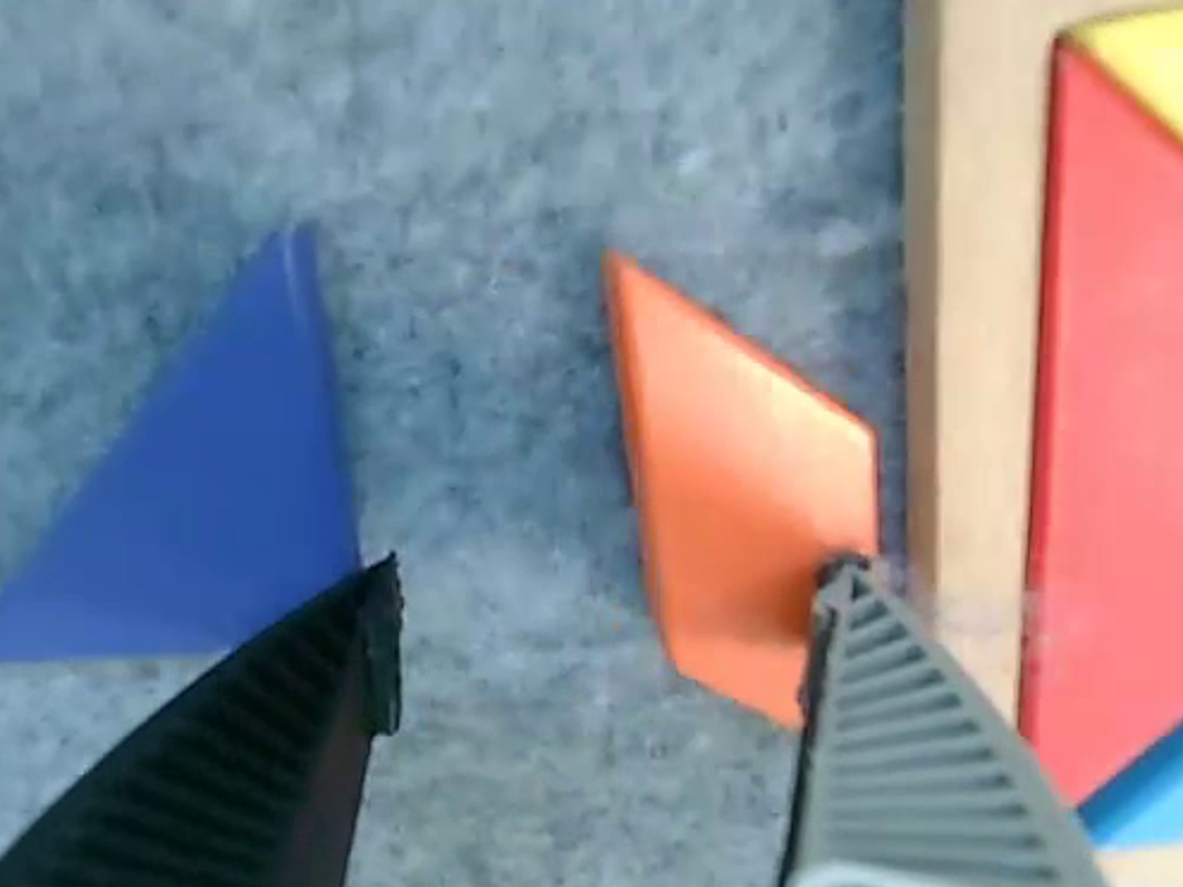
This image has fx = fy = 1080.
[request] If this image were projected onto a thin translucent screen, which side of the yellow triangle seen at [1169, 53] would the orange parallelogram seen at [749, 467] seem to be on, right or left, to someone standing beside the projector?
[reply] left
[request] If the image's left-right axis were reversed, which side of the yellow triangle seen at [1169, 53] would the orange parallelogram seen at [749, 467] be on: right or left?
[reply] right
